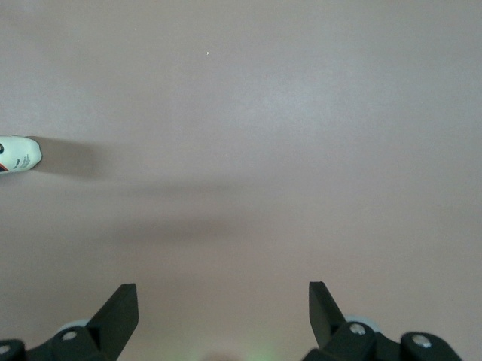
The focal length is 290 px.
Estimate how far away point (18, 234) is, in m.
0.644
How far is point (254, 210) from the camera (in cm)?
63.6
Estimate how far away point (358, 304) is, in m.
0.670
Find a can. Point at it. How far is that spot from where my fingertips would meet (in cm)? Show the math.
Where the fingertips would meet: at (223, 287), depth ≈ 16.4 cm
Can: at (16, 155), depth ≈ 53.3 cm
Ahead = object depth - fingertip depth = 53.3 - 16.4 = 36.9 cm
Right of the fingertips ≈ -40.8 cm
Down from the fingertips ≈ -10.9 cm
Total distance = √(ahead² + right² + down²) = √(36.9² + (-40.8)² + (-10.9)²) = 56.1 cm
